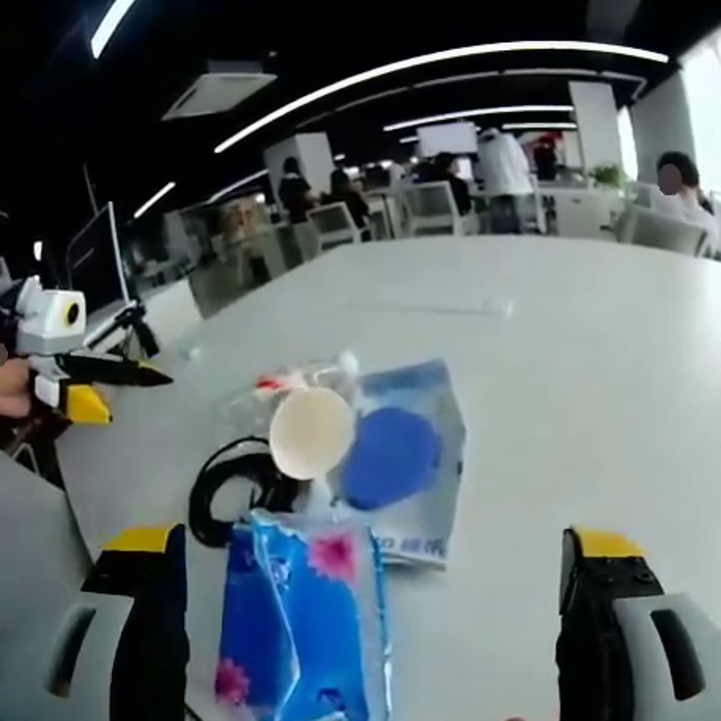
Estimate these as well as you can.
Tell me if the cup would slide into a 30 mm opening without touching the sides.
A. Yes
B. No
B
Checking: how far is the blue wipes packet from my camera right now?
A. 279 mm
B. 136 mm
A
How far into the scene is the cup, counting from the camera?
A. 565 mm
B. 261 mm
B
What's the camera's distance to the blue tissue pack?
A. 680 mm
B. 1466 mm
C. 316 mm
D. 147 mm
D
